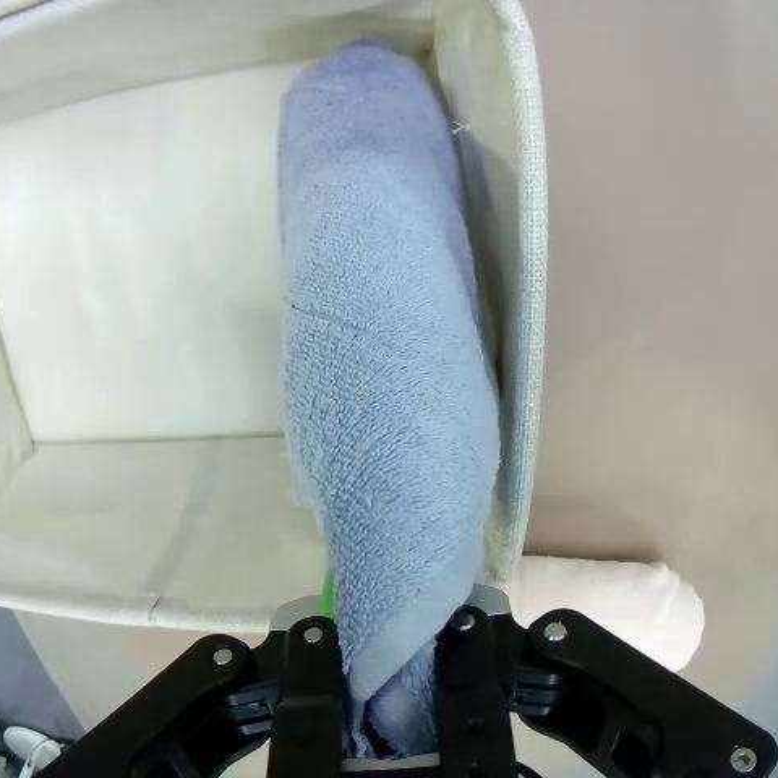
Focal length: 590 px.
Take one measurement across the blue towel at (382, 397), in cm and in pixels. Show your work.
Real span ≈ 4.6 cm
Edges: (288, 401), (495, 393)
Span in pixels = √((495 - 288)² + (401 - 393)²) = 207 px
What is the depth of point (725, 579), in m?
0.37
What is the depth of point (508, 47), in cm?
12.6
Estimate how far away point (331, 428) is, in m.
0.12
